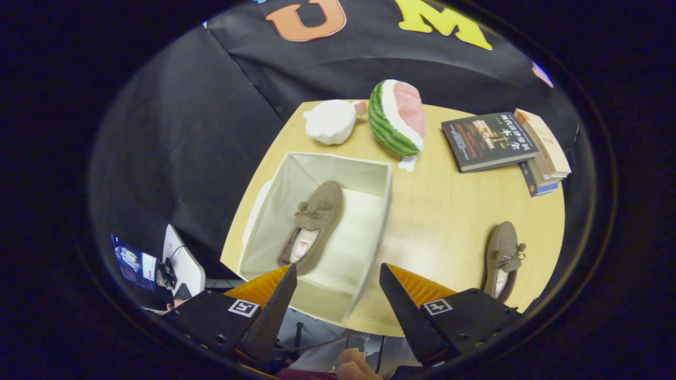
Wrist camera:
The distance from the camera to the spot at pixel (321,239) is 33 cm.
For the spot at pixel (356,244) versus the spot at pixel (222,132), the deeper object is the spot at pixel (222,132).
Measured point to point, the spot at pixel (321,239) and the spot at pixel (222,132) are 80 cm apart.
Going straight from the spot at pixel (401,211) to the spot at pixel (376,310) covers 26 cm.
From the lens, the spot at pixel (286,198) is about 31 cm away.
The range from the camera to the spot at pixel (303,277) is 33 cm.
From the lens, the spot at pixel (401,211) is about 36 cm away.
